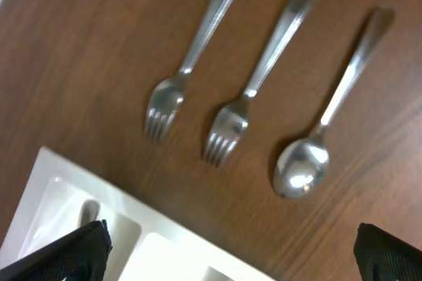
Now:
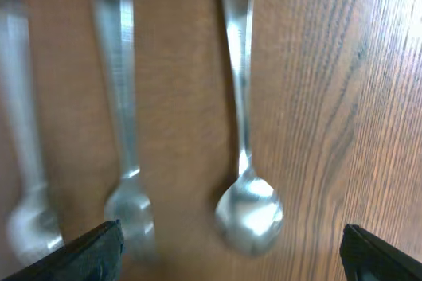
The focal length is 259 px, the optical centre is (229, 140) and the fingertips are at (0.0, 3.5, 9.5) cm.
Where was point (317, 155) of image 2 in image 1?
[363, 154]
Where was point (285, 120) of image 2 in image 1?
[356, 121]
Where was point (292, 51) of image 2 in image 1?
[385, 84]
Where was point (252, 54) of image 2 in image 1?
[360, 72]
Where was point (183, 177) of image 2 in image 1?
[274, 120]
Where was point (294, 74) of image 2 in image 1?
[378, 97]
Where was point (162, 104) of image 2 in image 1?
[290, 70]
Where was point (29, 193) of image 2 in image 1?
[177, 72]
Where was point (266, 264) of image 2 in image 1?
[287, 207]
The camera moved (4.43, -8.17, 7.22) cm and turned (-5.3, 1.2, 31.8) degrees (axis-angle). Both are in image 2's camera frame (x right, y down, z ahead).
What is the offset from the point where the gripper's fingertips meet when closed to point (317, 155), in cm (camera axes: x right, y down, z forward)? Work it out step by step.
Match in image 1: (363, 154)
Lens distortion: small
Without the rotation = (363, 154) rotated by (5.3, -1.2, -31.8) degrees = (339, 60)
Shift in y = 60 - 155 = -95 px
Pixels from centre = 60 - 140 = -80 px
Depth = (focal length · move down - pixels from centre · move ahead) / shift = (259 · (-8.17) - (-80) · 7.22) / (-95) = (-2116.03 - (-577.6)) / (-95) = -1538.43 / (-95) = 16.2 cm
Right of the camera = (x - centre x) · depth / focal length = (317 - 229) · 16.2 / 259 = 5.5 cm
Down from the camera = (y - centre y) · depth / focal length = (155 - 140) · 16.2 / 259 = 0.9 cm
Offset = (right, down, depth) - fingertips = (5.5, 0.9, 16.2) - (0.0, 3.5, 9.5) = (5.5, -2.6, 6.7) cm
Would closing now pinch that exact spot? no
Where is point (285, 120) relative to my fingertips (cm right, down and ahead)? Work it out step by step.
Match in image 1: (356, 121)
Lens distortion: small
Without the rotation = (356, 121) rotated by (5.3, -1.2, -31.8) degrees = (317, 34)
Shift in y = 34 - 120 = -86 px
Pixels from centre = 34 - 140 = -106 px
Depth = (focal length · move down - pixels from centre · move ahead) / shift = (259 · (-8.17) - (-106) · 7.22) / (-86) = (-2116.03 - (-765.32)) / (-86) = -1350.71 / (-86) = 15.7 cm
Right of the camera = (x - centre x) · depth / focal length = (285 - 229) · 15.7 / 259 = 3.4 cm
Down from the camera = (y - centre y) · depth / focal length = (120 - 140) · 15.7 / 259 = -1.2 cm
Offset = (right, down, depth) - fingertips = (3.4, -1.2, 15.7) - (0.0, 3.5, 9.5) = (3.4, -4.7, 6.2) cm
Would closing now pinch that exact spot? no
